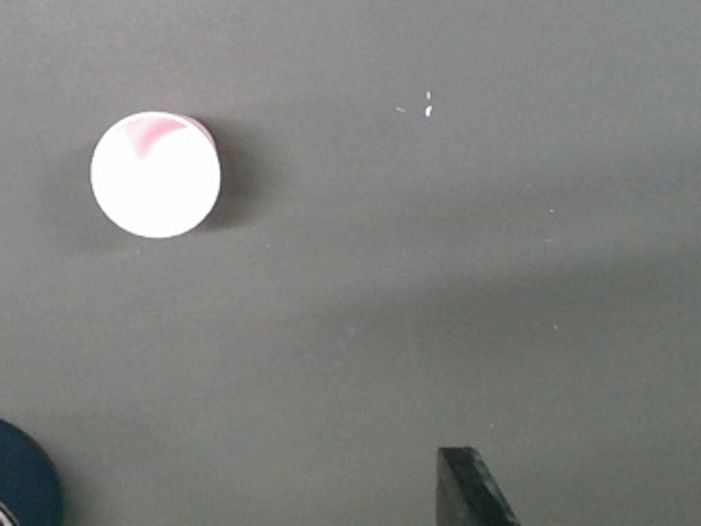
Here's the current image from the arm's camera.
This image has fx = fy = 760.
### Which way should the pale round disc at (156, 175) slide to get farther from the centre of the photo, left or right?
left

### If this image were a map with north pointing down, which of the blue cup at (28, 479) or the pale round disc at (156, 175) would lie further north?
the blue cup

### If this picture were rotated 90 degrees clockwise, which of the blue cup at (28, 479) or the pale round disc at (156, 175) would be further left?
the blue cup

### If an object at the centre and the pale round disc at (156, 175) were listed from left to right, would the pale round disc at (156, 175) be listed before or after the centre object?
before

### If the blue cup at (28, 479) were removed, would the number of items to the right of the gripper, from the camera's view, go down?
no

